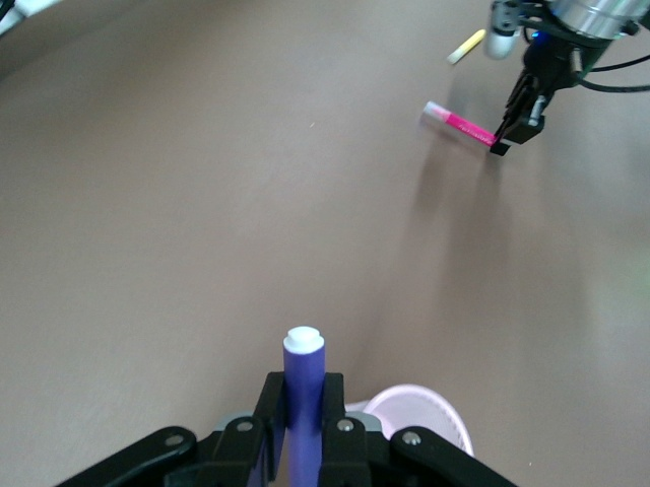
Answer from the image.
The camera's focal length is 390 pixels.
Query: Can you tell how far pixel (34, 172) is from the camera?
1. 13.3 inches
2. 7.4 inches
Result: 1.
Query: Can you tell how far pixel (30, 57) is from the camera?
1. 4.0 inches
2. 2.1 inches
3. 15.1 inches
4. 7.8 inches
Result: 3.
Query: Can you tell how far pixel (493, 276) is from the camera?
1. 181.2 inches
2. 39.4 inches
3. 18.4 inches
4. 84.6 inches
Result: 3.
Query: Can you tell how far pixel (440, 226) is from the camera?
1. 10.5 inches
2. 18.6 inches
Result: 2.
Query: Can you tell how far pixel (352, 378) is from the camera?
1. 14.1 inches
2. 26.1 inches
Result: 1.
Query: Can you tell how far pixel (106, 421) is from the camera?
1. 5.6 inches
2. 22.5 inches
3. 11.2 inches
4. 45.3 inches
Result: 3.
